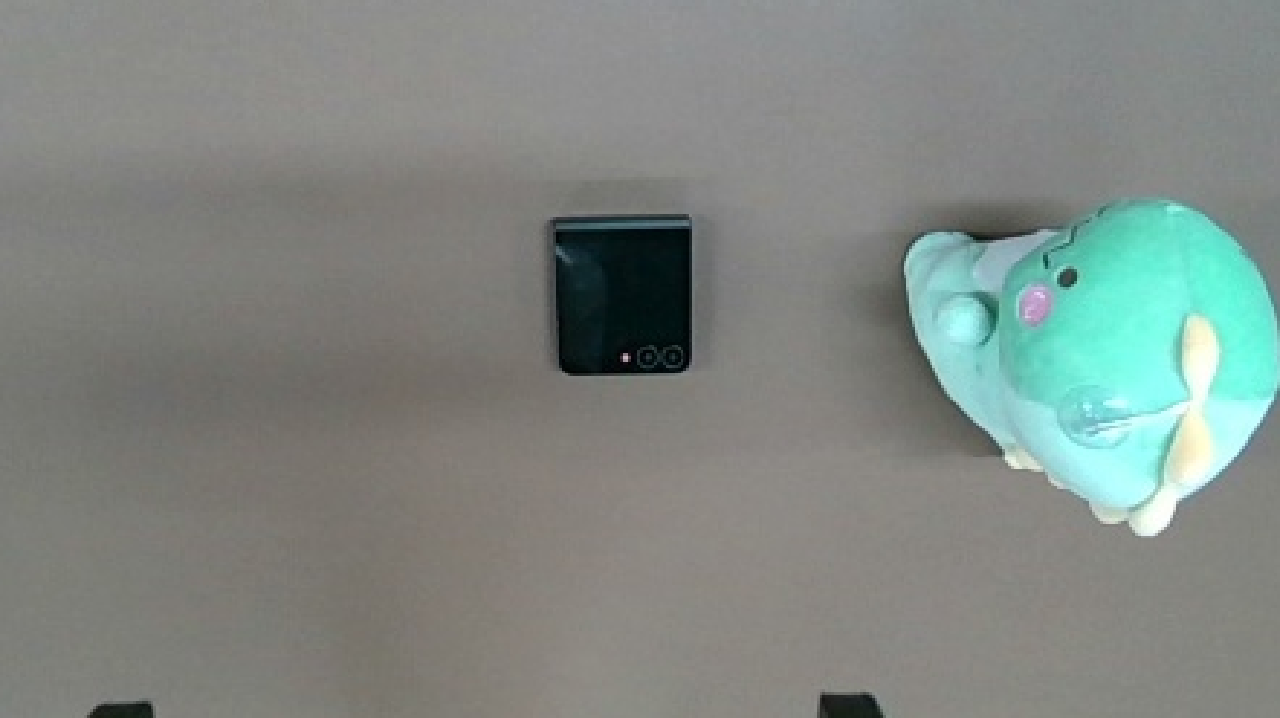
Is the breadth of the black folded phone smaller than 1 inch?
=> No
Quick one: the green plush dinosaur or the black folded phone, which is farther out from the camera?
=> The black folded phone, by depth.
